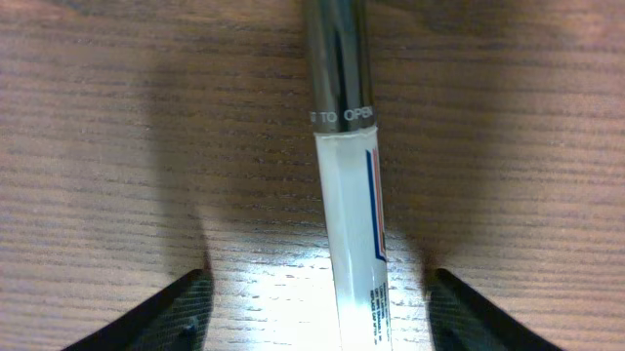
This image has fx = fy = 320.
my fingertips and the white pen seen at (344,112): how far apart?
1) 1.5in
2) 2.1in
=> 2
